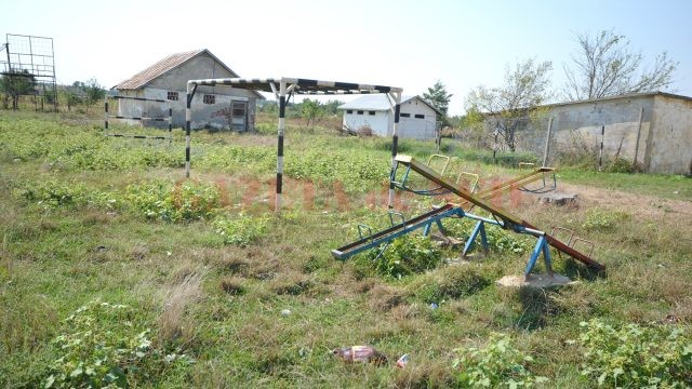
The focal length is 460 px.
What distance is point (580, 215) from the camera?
7.59m

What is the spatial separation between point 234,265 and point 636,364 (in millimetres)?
3399

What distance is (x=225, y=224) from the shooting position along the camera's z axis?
18.4 feet

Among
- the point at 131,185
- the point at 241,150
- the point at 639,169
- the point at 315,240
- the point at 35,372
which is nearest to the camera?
the point at 35,372

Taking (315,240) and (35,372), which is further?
(315,240)

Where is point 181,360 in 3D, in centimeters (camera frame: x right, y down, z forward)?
(-102, 103, 288)

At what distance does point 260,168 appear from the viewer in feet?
34.7

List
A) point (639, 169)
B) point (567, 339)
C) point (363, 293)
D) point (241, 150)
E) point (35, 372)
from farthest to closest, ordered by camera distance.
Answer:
point (639, 169)
point (241, 150)
point (363, 293)
point (567, 339)
point (35, 372)

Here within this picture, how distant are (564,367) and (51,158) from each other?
34.9 feet

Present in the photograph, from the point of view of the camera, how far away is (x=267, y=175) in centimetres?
995

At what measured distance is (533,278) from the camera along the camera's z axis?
4.54 meters

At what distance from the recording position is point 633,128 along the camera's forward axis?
15.7m

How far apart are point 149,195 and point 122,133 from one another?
12.3 m

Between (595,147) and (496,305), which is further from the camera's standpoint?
(595,147)

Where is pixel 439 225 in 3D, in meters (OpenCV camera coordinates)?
(1.10, 0.36, 5.48)

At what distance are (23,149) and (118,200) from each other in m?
5.99

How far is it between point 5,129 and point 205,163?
807 cm

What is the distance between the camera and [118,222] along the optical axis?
19.2 ft

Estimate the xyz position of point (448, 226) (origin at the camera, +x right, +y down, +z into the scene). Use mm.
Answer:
(1349, 421, 6137)

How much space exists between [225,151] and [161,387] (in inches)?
425

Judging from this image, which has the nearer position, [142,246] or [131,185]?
[142,246]

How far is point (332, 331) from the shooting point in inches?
136

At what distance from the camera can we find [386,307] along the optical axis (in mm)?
3963
